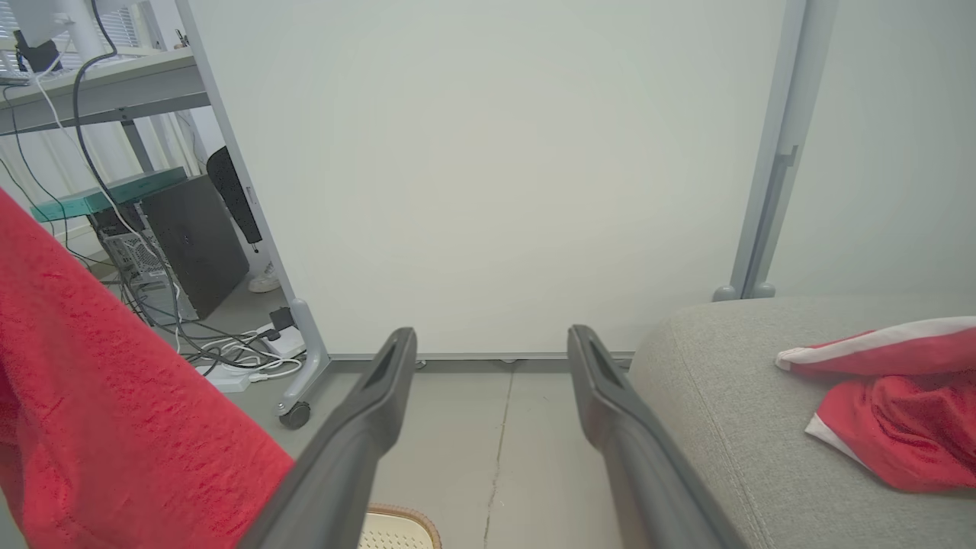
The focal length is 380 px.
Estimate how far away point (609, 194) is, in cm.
67.0
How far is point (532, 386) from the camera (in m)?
0.846
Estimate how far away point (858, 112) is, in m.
0.558
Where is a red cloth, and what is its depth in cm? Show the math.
Pixel: (896, 414)
Opposite edges: (875, 331), (886, 482)
Size in pixels = sqrt((886 - 875)**2 + (482 - 331)**2) = 151 px
Real size ~ 10.4 cm
Distance from the camera = focal length * real size / size in pixels = 380 * 10.4 / 151 = 26.2 cm
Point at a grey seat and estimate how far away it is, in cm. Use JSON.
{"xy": [801, 498], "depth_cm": 24.8}
